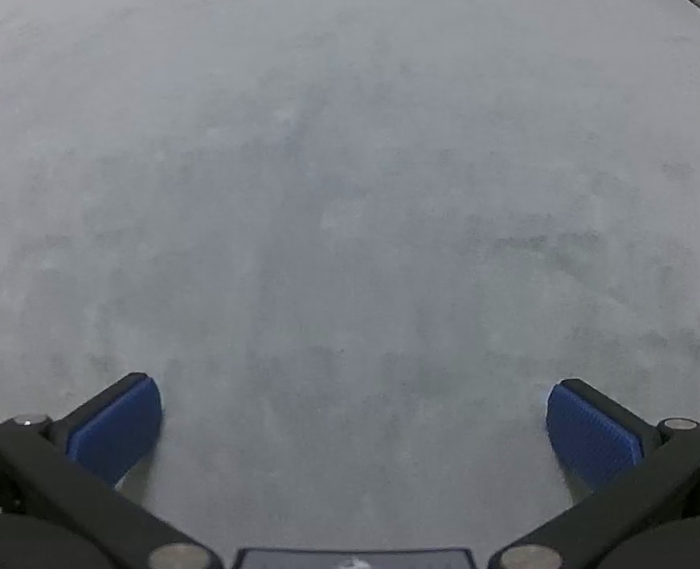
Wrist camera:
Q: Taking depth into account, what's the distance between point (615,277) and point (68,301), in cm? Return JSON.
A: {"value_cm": 18.7}
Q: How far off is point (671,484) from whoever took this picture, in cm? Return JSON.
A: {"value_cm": 7.5}
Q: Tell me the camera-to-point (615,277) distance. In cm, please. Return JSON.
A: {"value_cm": 19.6}
